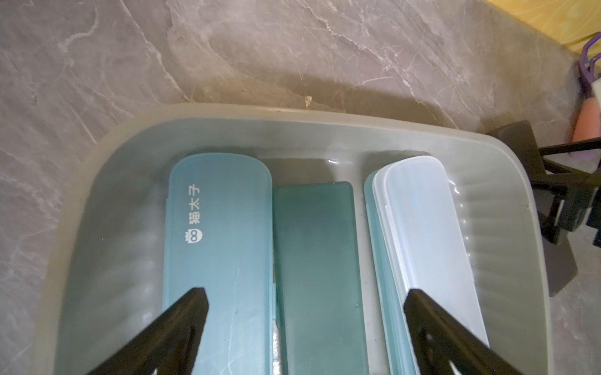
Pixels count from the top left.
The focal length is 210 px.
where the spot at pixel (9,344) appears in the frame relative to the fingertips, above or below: below
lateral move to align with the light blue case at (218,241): 6.1 centimetres left
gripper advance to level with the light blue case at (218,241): 5.5 centimetres
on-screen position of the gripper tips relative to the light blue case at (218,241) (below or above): below
